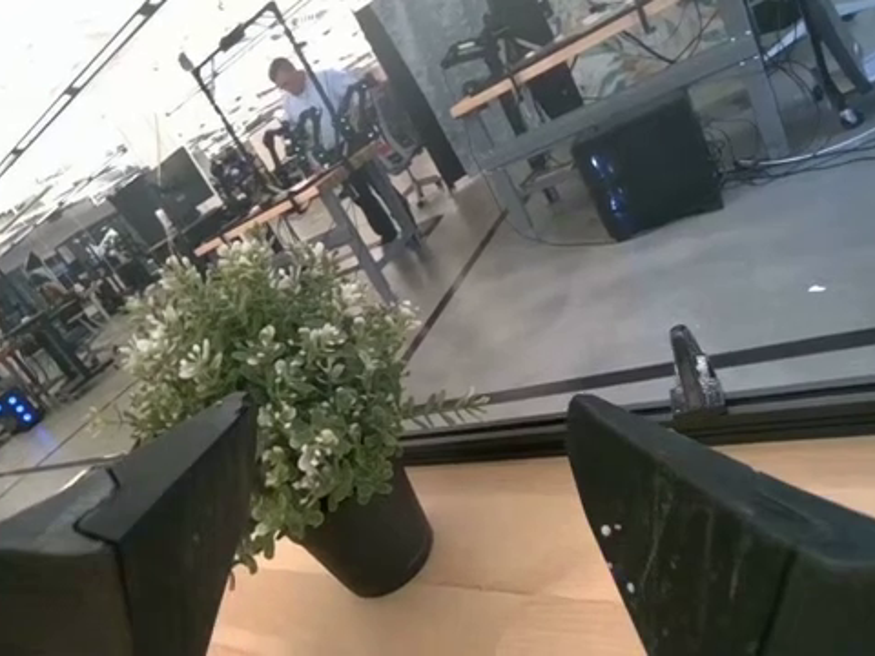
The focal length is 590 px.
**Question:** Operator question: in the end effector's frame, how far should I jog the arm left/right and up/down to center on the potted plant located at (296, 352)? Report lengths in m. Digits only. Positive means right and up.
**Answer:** (-0.045, -0.059)

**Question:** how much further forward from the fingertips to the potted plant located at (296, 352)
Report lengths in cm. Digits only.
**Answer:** 16.8

